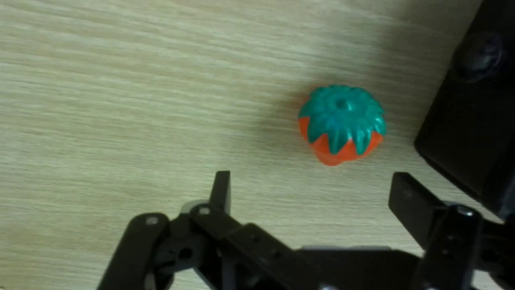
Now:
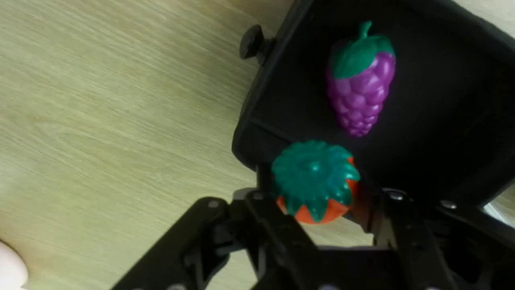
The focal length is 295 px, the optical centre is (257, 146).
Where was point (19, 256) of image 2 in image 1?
out of view
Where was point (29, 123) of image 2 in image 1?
hidden
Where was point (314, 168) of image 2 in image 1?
moved
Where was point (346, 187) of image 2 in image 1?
moved
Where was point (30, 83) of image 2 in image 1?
[130, 205]
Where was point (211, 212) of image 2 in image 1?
on the gripper
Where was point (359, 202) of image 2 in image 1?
on the gripper
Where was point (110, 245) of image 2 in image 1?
out of view
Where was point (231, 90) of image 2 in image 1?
[395, 131]
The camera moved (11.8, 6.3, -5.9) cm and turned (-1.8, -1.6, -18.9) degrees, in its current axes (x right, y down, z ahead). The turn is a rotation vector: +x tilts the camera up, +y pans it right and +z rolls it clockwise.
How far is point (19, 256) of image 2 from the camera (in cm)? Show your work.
Same point in image 1: out of view, so can't triangulate
Depth by eye ≈ 40.8 cm
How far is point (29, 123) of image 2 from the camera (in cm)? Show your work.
Same point in image 1: hidden, so can't triangulate
Depth by eye ≈ 29.7 cm
